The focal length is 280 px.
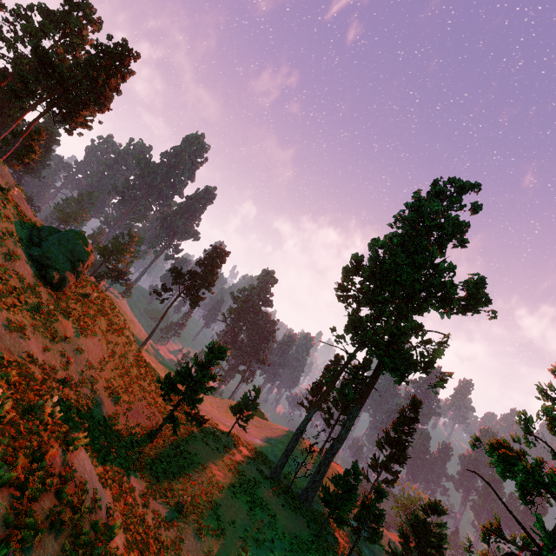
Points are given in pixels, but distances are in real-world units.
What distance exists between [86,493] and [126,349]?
16.3 metres

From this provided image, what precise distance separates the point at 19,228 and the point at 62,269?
3143mm

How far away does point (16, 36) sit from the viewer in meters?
42.8

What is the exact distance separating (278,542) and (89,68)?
56254mm

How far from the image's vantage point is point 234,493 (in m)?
20.8

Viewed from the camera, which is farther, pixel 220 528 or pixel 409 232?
pixel 409 232

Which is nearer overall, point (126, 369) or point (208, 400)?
point (126, 369)

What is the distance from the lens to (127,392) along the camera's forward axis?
21.7m

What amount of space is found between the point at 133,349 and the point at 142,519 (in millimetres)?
14240

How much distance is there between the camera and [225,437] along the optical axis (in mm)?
29859

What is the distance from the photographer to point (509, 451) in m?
15.1

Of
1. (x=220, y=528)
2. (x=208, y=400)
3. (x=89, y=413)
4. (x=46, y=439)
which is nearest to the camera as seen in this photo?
(x=46, y=439)

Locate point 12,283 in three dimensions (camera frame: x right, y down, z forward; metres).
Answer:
(-13.77, 0.29, 14.42)

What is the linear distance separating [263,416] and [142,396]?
42.2 metres

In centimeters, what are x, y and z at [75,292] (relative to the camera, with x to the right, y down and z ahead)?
(-1487, 105, 2038)

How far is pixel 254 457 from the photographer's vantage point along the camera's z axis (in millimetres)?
29250

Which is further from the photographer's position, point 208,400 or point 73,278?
point 208,400

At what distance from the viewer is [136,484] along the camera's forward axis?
1611cm

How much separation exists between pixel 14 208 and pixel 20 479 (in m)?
16.5

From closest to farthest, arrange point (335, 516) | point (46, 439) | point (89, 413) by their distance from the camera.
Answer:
point (46, 439), point (89, 413), point (335, 516)

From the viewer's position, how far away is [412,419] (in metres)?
40.0

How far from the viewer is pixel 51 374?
13391 millimetres

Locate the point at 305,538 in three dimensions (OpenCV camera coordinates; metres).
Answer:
(2.03, 19.32, 20.64)
